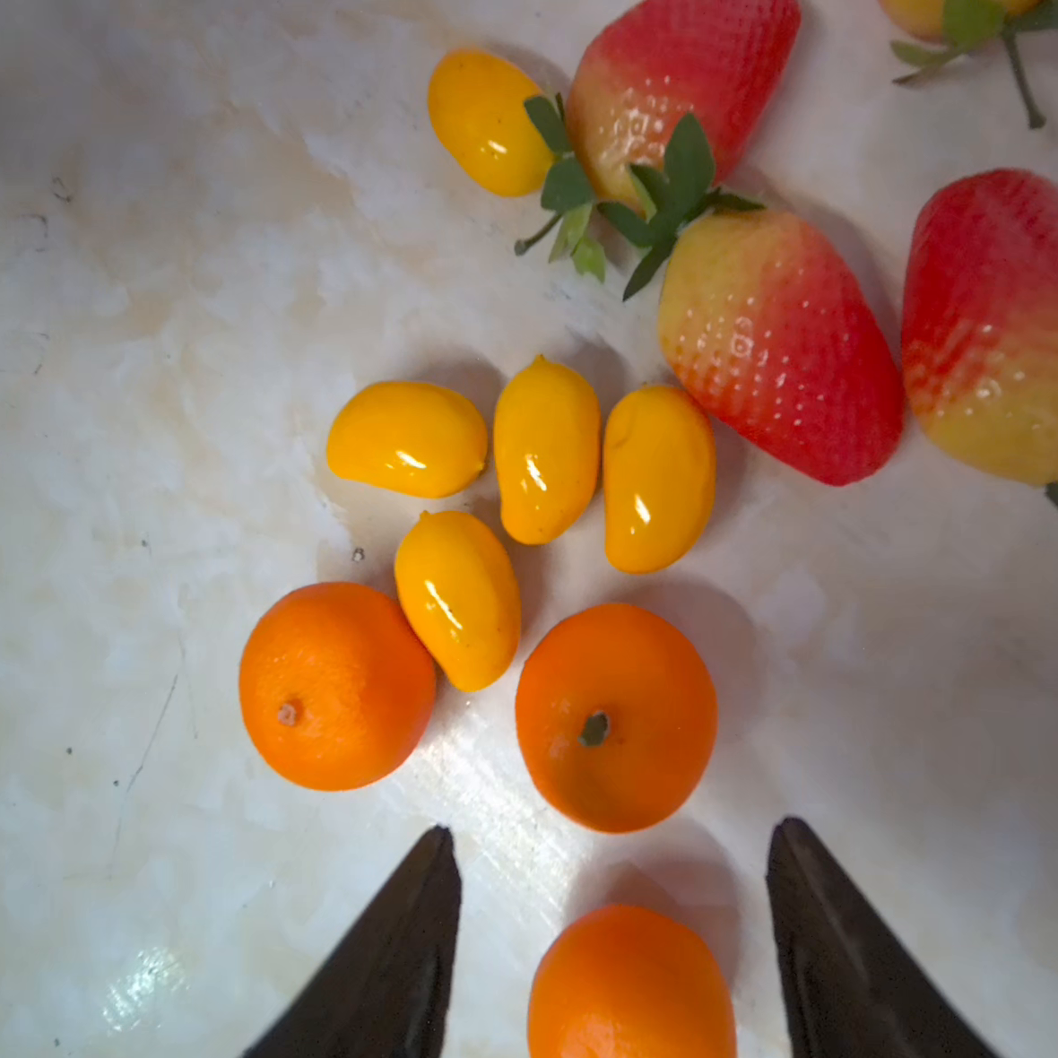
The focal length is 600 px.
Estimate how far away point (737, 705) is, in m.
0.14
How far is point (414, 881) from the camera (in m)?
0.08
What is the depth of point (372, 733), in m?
0.13
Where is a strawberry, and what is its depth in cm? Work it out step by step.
Position in the image: (680, 57)
Opposite edges: (567, 102), (767, 102)
Apparent size = 767 − 567 = 200 px
Real size ≈ 4.3 cm
Distance from the camera = focal length × real size ÷ apparent size = 600 × 4.3 ÷ 200 = 12.9 cm
